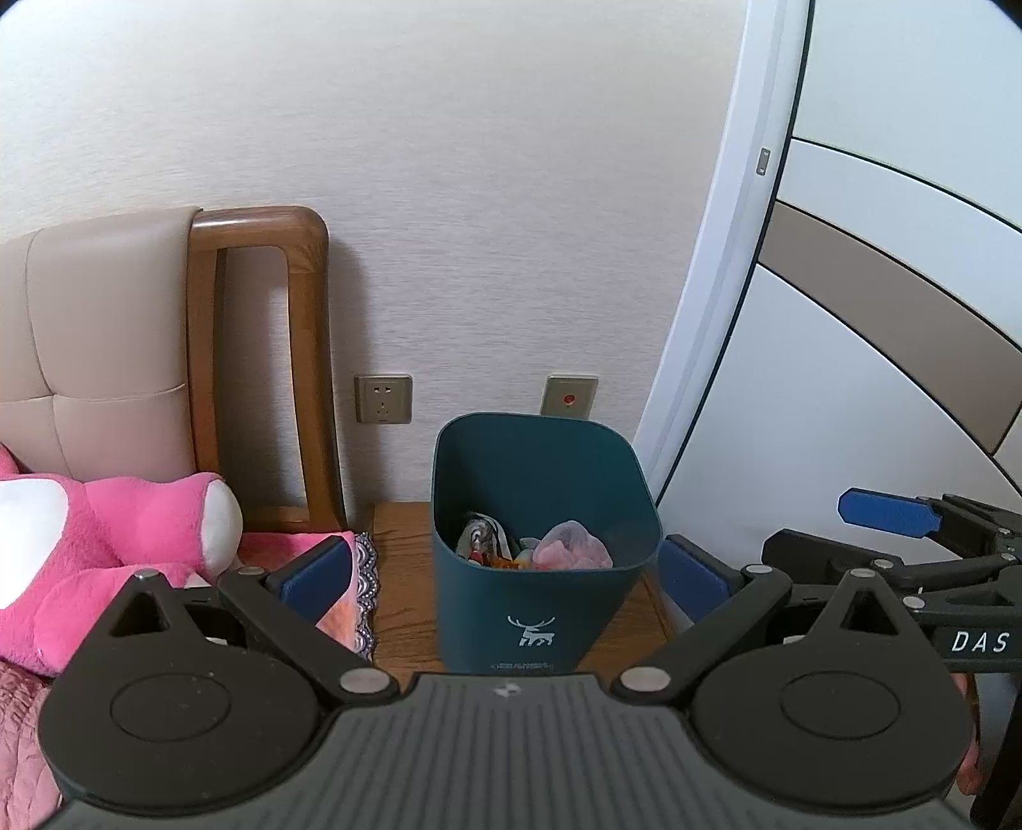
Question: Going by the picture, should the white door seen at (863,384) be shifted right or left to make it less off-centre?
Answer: Left.

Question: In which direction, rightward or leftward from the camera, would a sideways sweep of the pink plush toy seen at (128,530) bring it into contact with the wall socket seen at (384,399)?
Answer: Rightward.

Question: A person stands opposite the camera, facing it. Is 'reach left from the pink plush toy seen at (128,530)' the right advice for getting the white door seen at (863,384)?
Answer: Yes.

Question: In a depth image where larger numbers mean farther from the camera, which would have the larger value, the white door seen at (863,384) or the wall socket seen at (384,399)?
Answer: The wall socket.

